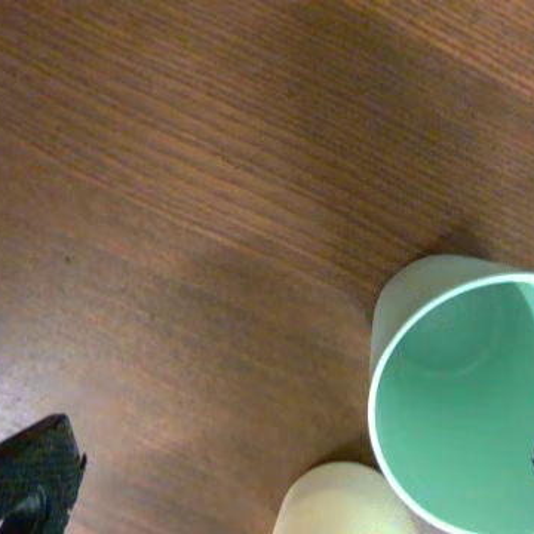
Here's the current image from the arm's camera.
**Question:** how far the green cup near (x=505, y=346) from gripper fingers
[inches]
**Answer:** 5.2 inches.

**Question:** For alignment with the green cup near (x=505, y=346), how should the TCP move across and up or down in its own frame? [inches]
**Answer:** Right by 3.2 inches / down by 1.8 inches.

